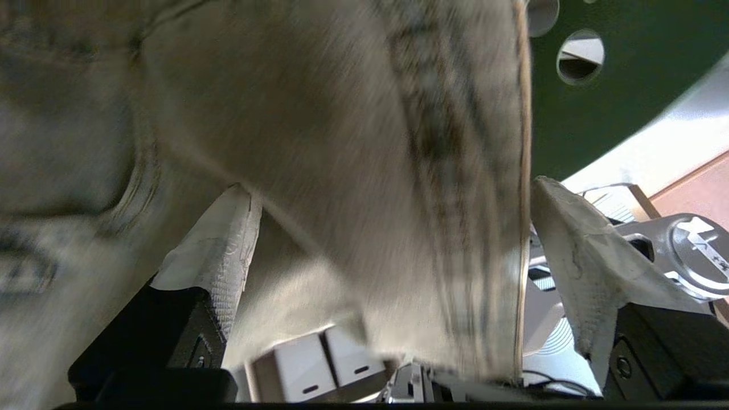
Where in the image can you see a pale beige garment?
(342, 143)

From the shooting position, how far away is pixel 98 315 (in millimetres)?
158
